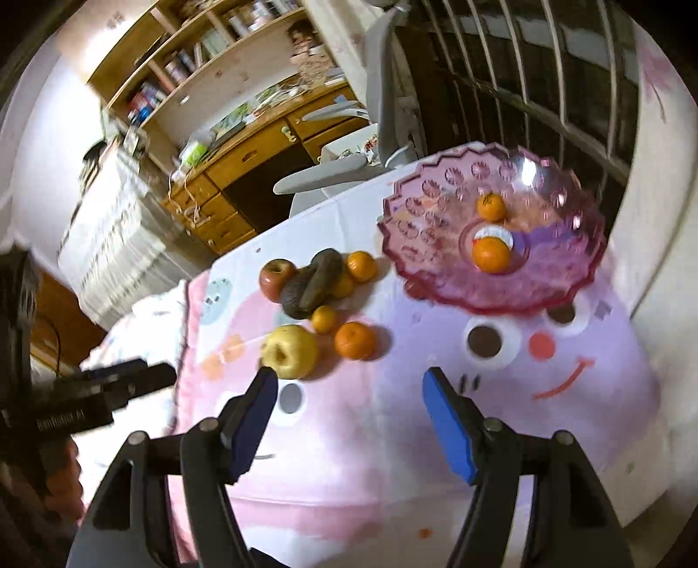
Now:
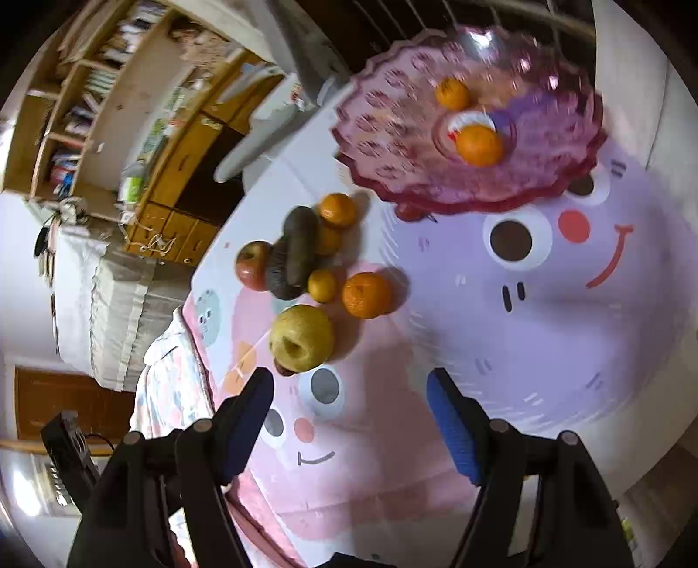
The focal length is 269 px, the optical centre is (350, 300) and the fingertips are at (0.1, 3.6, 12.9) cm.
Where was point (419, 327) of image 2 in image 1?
[386, 381]
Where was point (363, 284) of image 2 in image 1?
[356, 331]
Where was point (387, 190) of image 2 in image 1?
[403, 267]
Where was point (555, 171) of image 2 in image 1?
[537, 299]
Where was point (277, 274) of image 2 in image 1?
[293, 294]
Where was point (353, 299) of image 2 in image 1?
[343, 339]
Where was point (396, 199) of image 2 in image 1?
[408, 277]
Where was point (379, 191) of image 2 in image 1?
[398, 265]
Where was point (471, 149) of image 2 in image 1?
[484, 257]
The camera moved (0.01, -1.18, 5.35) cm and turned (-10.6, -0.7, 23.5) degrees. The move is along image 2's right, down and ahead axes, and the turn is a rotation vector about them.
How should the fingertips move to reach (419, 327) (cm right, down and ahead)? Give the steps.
In image 1: (386, 381)
Lens distortion: too large to triangulate
Depth by eye ≈ 24.3 cm
Right of the camera ≈ 6.4 cm
Down from the camera ≈ 2.4 cm
From the fingertips = (right, down, depth) - fingertips = (6.4, 2.4, 24.3) - (0.1, 3.6, 12.9) = (6.3, -1.2, 11.4) cm
Between the fingers? no
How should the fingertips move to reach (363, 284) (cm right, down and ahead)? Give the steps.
In image 1: (356, 331)
Lens distortion: small
With the camera's turn undone = (356, 331) rotated by (10.6, 0.7, -23.5) degrees = (361, 277)
Parallax in y = 277 - 284 = -7 px, too small to triangulate
Depth by eye ≈ 24.2 cm
Right of the camera = (x - centre x) · depth / focal length = (363 - 350) · 24.2 / 269 = 1.2 cm
Down from the camera = (y - centre y) · depth / focal length = (284 - 300) · 24.2 / 269 = -1.4 cm
From the fingertips = (right, down, depth) - fingertips = (1.2, -1.4, 24.2) - (0.1, 3.6, 12.9) = (1.1, -5.0, 11.3) cm
Between the fingers? no
